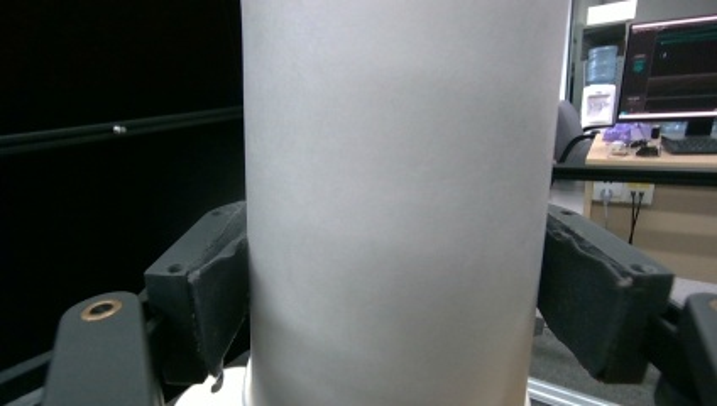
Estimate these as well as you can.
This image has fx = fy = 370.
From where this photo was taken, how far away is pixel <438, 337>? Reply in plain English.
Roughly 2.6 in from the viewpoint.

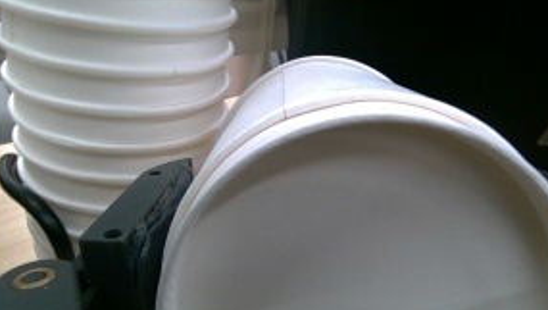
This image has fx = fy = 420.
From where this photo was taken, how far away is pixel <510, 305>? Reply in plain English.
Roughly 2.9 in from the viewpoint.

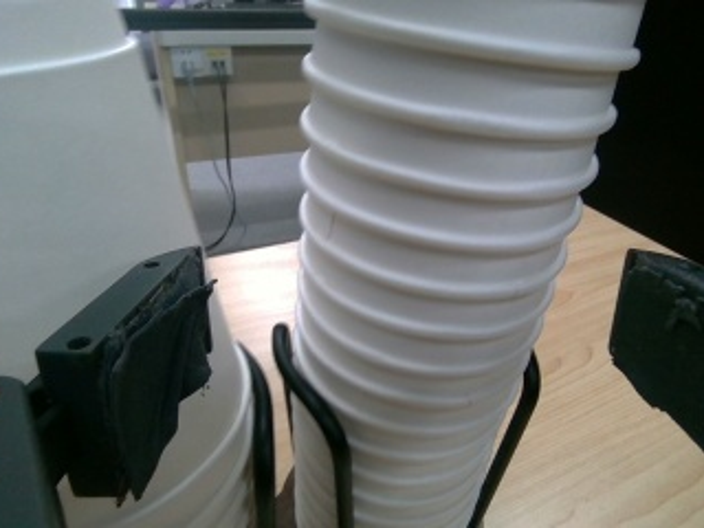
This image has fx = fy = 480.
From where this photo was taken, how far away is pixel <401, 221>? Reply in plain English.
Roughly 4.7 in from the viewpoint.

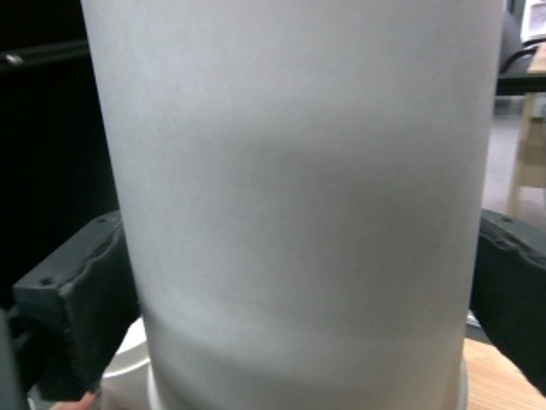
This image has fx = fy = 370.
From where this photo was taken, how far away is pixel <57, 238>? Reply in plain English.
Roughly 39.7 in from the viewpoint.

